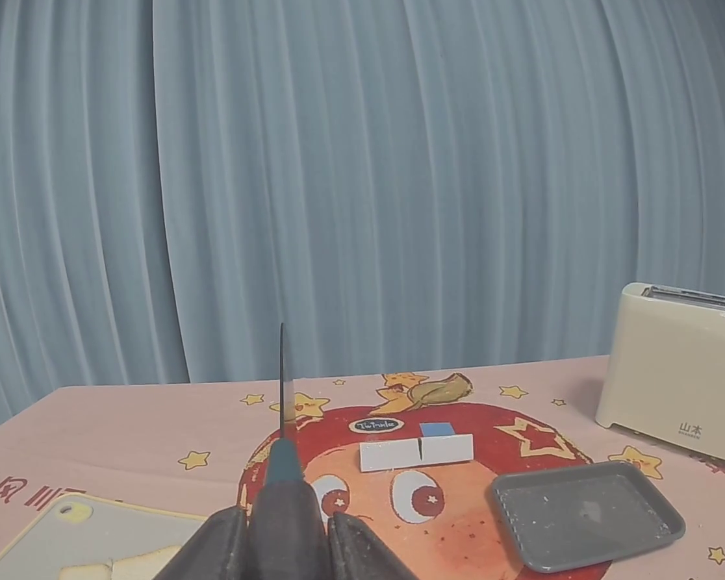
- how much deeper in the frame is the dark tray-like plate @ column 583, row 512 than the knife @ column 286, row 572
Reply in plain English.
- Depth difference is 17.4 cm.
- Could you work out the distance between the dark tray-like plate @ column 583, row 512 and the surface at column 556, row 547? Reply in plain English.
- About 5.3 cm.
- I want to know how far the knife @ column 286, row 572 is from the surface at column 481, row 141. Reply in plain English.
- Looks like 114.9 cm.
- please estimate depth for the surface at column 513, row 544
Reply in plain English.
- About 21.0 cm.
- Does the surface at column 556, row 547 or the surface at column 481, row 141 sit farther from the camera? Reply in plain English.
- I'd go with the surface at column 481, row 141.
- How far do you reckon the surface at column 451, row 46 is from the surface at column 513, row 544? Reply in plain English.
- They're about 122.0 cm apart.
- From this vantage point, how far off is the surface at column 222, row 260? Reply in plain English.
- 98.3 cm from the camera.
- Judge whether the surface at column 212, row 65 lies more than 39 cm away from the camera. (Y/N)
- Y
